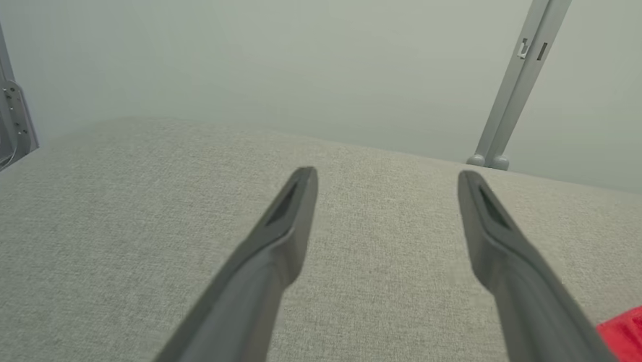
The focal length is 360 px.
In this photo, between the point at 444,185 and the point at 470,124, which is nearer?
the point at 444,185

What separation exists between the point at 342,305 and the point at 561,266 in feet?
0.657

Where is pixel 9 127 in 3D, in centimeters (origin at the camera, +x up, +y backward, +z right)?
(10.5, -75.3, -60.7)

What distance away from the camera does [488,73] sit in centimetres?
63.7

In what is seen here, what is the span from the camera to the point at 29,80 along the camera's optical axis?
0.713 m

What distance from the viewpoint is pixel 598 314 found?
0.248 m

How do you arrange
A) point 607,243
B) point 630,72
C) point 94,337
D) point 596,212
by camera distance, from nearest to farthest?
point 94,337 → point 607,243 → point 596,212 → point 630,72

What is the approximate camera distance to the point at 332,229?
0.303 metres

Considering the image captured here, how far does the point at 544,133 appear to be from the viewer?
68.7 centimetres

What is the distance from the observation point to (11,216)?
0.298 meters

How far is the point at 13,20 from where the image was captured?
0.647m

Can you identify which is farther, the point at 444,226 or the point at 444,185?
the point at 444,185

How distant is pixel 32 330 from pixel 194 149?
210mm

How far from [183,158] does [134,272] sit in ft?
0.476

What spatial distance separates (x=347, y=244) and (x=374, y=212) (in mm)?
50

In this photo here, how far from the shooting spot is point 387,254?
0.932 feet

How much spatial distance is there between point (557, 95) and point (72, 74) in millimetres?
935

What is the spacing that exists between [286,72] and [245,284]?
644 mm

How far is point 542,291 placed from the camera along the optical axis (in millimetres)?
64

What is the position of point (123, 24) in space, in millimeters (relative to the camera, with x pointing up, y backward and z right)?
(271, -639, -339)

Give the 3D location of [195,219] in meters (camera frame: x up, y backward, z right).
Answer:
(-0.030, -0.304, -0.100)

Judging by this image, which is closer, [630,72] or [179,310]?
[179,310]

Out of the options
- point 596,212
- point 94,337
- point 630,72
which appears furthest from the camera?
point 630,72
